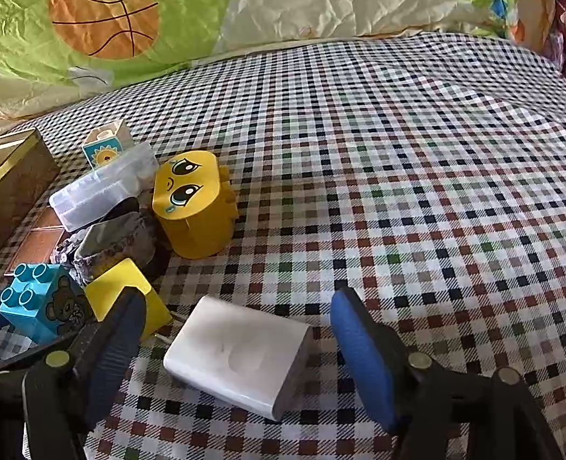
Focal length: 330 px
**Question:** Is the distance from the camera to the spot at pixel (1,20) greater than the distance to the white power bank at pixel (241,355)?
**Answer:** yes

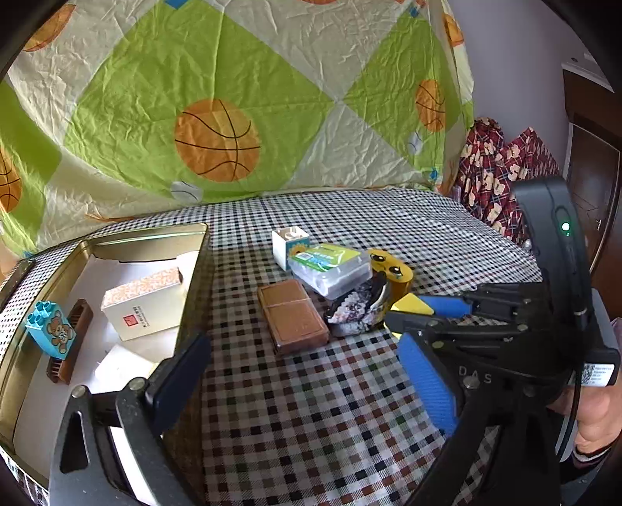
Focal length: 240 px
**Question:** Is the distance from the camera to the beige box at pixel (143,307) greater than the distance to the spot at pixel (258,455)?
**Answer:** yes

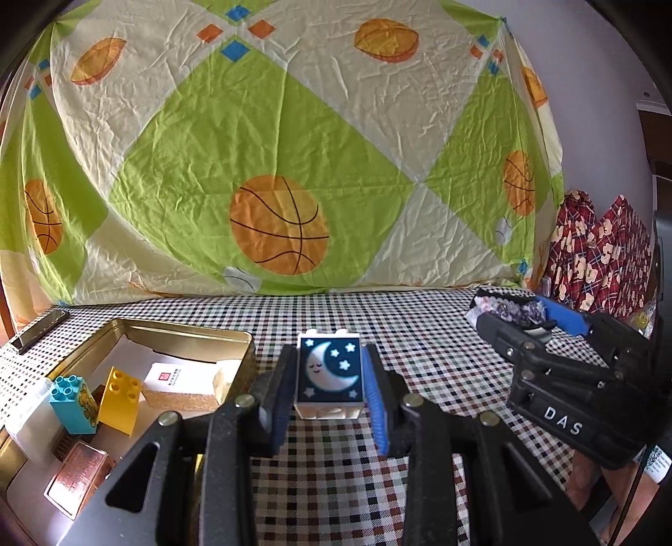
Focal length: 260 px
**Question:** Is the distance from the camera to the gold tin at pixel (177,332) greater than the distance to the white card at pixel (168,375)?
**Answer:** yes

